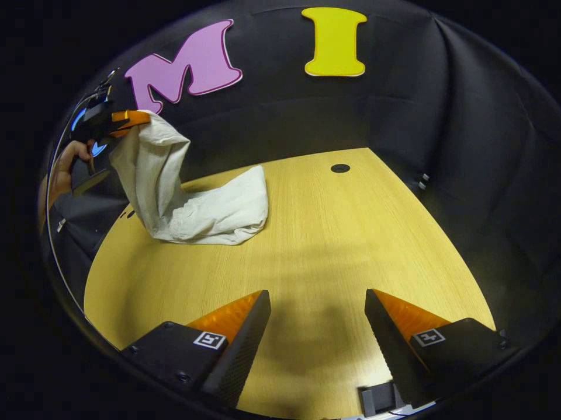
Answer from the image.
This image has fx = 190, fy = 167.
Relative to the camera, the spot at column 297, row 144 sits at a depth of 578 mm.
In camera coordinates, the spot at column 319, row 173 has a depth of 514 mm.
Straight-line distance, the spot at column 305, row 224 to the spot at column 270, row 336: 248 mm.
Weighing the spot at column 210, row 329 against the spot at column 212, row 162 for camera distance, the nearer is the spot at column 210, row 329.
The estimated depth of the spot at column 390, row 200 from the camera is 357 mm.
